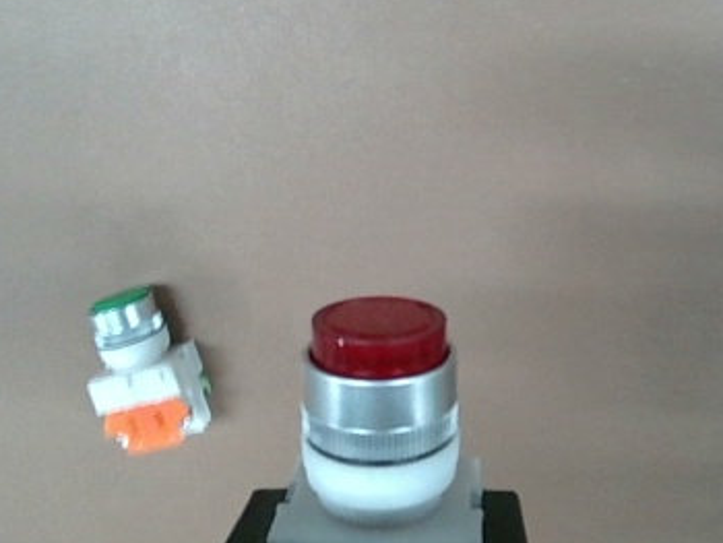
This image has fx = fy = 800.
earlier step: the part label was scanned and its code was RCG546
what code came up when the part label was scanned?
RCG546
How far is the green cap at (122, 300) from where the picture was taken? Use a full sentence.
The camera is separated from the green cap at (122, 300) by 335 mm.
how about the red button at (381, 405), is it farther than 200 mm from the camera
No.
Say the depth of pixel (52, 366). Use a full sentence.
From the viewpoint of this photo, pixel (52, 366) is 363 mm away.
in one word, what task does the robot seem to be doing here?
picking
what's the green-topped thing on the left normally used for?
it's pressed to switch a machine or circuit on or off.
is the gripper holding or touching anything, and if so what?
a red push button
